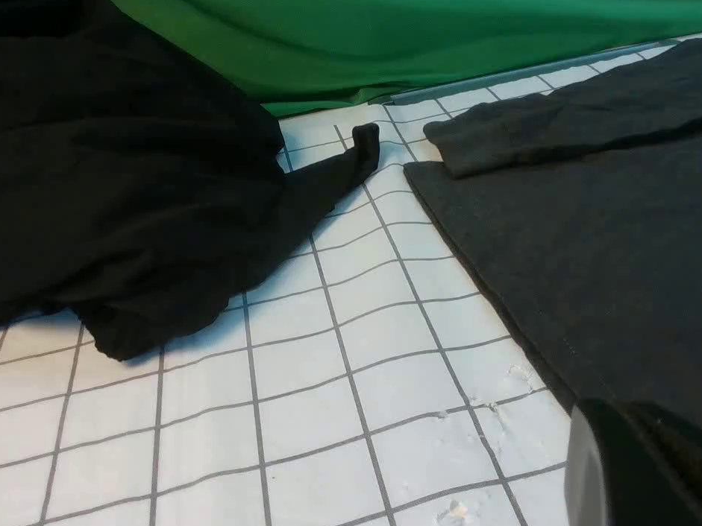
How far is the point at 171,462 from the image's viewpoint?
0.31 meters

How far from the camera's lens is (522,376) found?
314mm

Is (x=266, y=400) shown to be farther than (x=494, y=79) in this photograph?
No

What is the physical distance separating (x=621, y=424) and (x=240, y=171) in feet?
1.19

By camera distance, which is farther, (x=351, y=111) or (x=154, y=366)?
(x=351, y=111)

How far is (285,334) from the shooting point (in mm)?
366

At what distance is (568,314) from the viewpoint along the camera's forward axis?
1.103ft

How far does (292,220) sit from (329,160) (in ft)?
0.25

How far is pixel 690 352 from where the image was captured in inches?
11.85

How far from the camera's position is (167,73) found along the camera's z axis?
0.42m

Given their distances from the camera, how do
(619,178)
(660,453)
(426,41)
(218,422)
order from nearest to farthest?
1. (660,453)
2. (218,422)
3. (619,178)
4. (426,41)

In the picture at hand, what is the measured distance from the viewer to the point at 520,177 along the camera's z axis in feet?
1.46

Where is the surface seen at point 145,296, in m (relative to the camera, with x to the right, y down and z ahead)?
(-0.105, 0.017, 0.350)

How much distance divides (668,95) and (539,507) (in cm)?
37.3

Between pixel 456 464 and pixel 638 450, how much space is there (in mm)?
194

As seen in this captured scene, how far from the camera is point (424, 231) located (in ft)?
1.37

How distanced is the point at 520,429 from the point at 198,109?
27.6cm

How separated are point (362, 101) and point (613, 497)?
538 millimetres

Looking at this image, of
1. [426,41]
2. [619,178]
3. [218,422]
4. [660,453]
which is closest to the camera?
[660,453]

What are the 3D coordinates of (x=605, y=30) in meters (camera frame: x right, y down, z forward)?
(0.226, -0.207, 0.597)

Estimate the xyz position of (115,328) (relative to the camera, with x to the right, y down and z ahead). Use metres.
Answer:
(-0.123, 0.034, 0.356)

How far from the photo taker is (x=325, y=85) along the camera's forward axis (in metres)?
0.59

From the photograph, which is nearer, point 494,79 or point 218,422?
point 218,422
